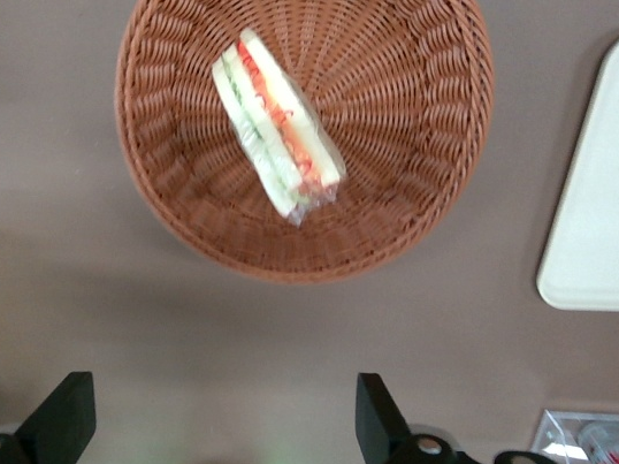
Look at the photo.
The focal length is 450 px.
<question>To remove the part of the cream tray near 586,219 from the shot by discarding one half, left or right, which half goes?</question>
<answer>Right.</answer>
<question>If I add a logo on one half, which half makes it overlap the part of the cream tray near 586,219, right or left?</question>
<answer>Right.</answer>
